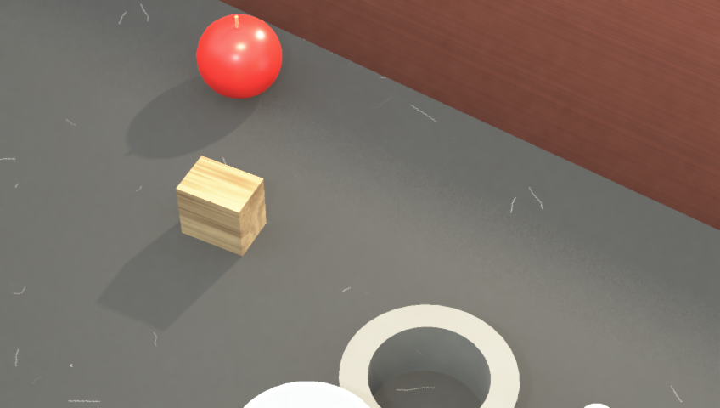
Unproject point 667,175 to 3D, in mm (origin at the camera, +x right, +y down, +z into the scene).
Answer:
(329, -30, 1544)

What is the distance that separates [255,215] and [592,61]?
603 mm

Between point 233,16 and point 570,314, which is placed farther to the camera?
point 233,16

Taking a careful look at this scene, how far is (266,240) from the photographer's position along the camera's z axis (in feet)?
3.362

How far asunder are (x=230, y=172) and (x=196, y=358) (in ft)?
0.440

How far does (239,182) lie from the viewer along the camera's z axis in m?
0.999

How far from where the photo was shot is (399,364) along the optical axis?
3.077ft

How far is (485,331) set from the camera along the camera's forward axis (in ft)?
2.994

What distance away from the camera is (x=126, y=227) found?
103.2 cm

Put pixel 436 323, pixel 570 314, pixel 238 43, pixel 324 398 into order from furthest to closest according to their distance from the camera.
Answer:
pixel 238 43, pixel 570 314, pixel 436 323, pixel 324 398

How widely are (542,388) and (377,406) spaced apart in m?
0.128

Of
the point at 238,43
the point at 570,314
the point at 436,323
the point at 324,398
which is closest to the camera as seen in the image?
the point at 324,398

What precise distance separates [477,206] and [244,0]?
31.46 inches

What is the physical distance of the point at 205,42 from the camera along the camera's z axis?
1088 mm

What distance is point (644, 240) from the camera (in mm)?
1026

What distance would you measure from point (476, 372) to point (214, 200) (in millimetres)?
216

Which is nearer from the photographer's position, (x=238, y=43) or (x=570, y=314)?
(x=570, y=314)

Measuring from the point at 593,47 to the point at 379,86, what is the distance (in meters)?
0.428

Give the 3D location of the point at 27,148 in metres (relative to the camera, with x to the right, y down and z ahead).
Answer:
(-0.249, -0.042, 1.084)

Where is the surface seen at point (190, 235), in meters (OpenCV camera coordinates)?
(-0.120, 0.023, 1.027)

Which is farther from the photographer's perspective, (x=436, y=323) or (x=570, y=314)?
(x=570, y=314)

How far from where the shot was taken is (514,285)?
3.277 feet

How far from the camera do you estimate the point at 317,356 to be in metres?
0.958
